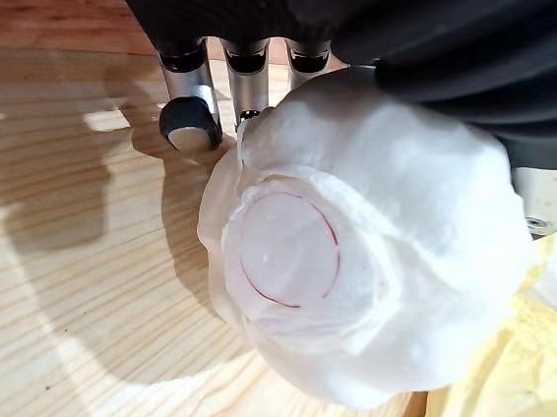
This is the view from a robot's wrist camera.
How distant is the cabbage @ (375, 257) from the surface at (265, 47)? About 3.6 inches
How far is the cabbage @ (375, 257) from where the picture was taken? About 2.5 inches
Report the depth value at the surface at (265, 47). About 4.5 inches
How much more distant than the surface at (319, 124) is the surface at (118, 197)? About 2.1 inches
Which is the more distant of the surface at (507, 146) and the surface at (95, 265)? The surface at (95, 265)
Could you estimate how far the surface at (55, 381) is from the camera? About 3.9 inches
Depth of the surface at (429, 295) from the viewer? About 2.6 inches
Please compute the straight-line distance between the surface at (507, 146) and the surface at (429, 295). About 1.5 inches
